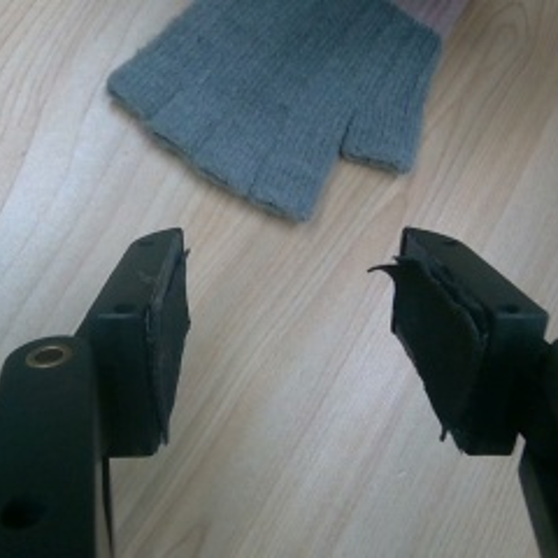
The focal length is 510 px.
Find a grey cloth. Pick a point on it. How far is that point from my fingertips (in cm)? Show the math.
Where the fingertips would meet: at (303, 288), depth ≈ 11.2 cm
Grey cloth: at (273, 84), depth ≈ 19.9 cm
Forward = object depth - fingertip depth = 19.9 - 11.2 = 8.7 cm
Right of the fingertips ≈ -0.4 cm
Down from the fingertips ≈ -7.9 cm
Straight-line distance = √(forward² + right² + down²) = √(8.7² + (-0.4)² + (-7.9)²) = 11.8 cm
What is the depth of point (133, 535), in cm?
16.0
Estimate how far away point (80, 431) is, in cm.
6.2
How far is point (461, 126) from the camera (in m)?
0.214
